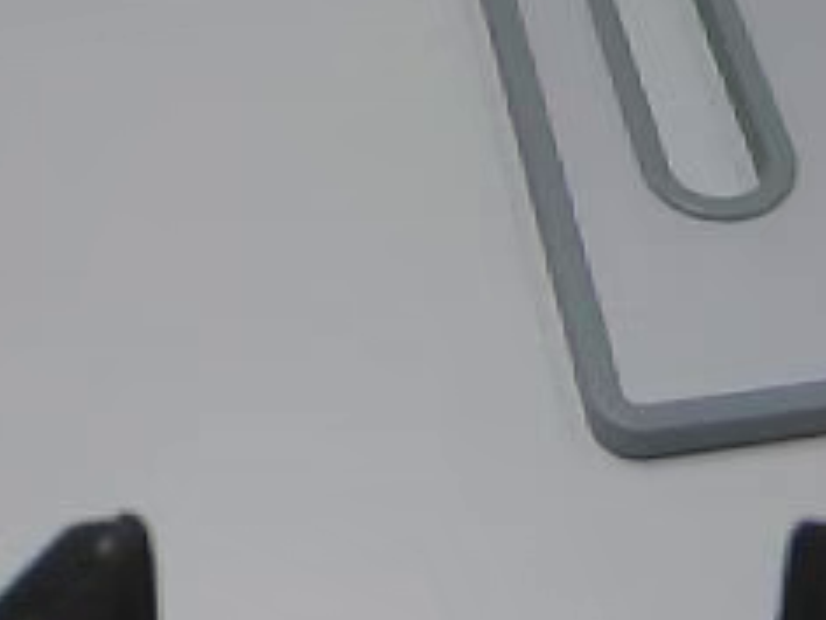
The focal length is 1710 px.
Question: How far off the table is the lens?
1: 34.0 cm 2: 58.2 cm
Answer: 1

